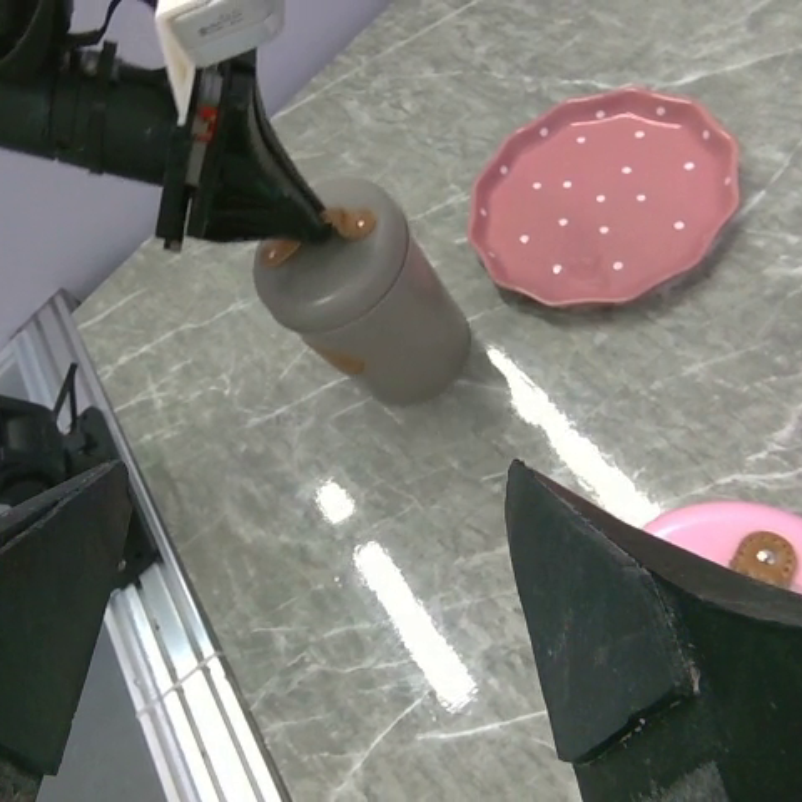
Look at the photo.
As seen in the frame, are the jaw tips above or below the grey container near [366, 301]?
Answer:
In the frame, the jaw tips are below the grey container near [366, 301].
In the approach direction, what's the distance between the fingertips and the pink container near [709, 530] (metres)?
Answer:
About 0.047 m along the axis.
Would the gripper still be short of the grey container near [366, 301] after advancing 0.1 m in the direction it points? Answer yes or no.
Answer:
yes
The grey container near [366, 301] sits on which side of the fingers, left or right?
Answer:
Confirmed: right.
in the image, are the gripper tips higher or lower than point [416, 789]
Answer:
In the image, the gripper tips appear higher than point [416, 789].
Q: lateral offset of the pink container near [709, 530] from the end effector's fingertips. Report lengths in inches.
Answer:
That's 6.1 in to the right.
